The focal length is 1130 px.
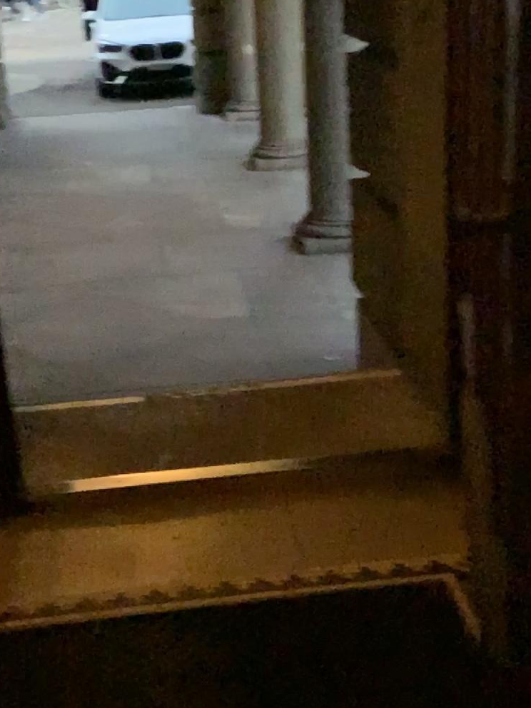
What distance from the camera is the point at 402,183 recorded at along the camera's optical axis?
3276 millimetres

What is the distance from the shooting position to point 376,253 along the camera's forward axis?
12.9 ft

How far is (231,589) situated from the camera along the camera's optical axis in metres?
2.60

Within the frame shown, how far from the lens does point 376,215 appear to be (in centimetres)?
392

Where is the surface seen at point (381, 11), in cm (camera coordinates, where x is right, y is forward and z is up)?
(37, 350, 107)

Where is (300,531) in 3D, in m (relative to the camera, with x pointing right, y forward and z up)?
(0.09, 2.81, -0.43)

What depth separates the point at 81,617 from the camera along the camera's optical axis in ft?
8.27

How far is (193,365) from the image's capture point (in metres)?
4.43

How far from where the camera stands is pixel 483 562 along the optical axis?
6.50 ft

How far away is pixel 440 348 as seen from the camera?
309 centimetres

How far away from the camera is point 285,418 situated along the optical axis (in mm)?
3366
